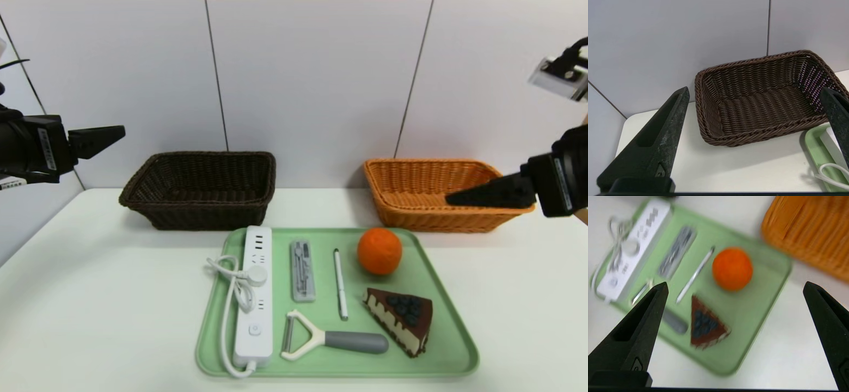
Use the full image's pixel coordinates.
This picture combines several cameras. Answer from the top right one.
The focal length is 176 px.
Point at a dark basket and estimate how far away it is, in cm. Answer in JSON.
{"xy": [762, 100], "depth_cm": 46.4}
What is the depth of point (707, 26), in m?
0.344
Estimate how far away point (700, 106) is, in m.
0.348
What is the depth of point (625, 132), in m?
0.445
